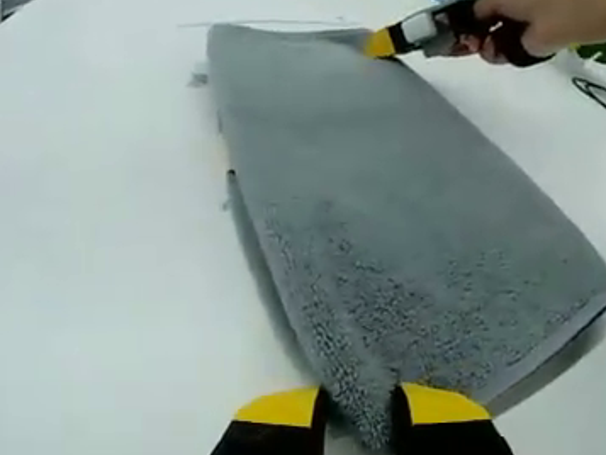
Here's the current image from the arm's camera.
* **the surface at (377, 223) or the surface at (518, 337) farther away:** The surface at (377, 223).
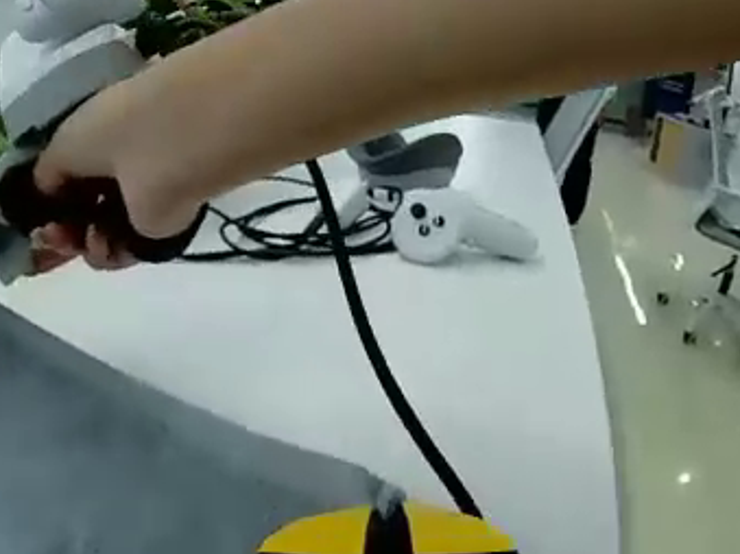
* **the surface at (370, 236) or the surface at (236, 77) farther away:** The surface at (370, 236).
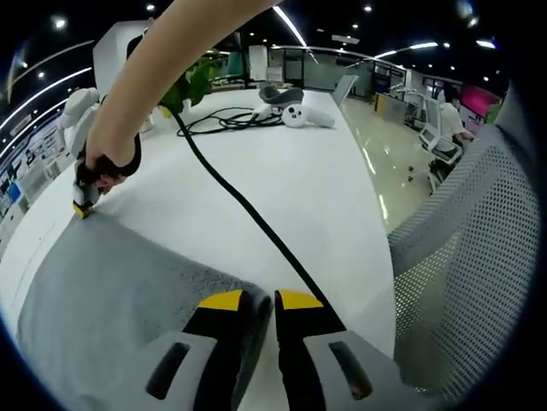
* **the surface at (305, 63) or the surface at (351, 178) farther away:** The surface at (305, 63).
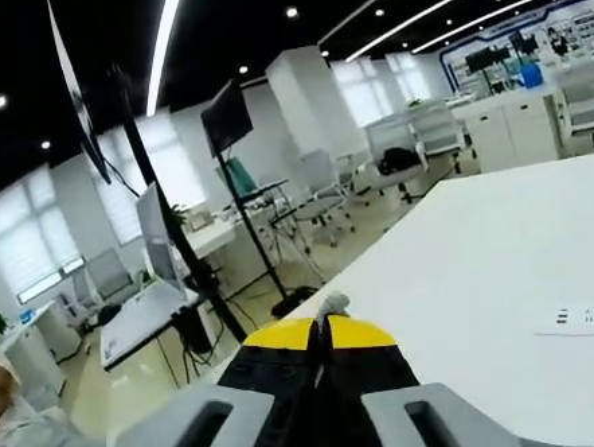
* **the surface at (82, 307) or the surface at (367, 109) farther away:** The surface at (367, 109).
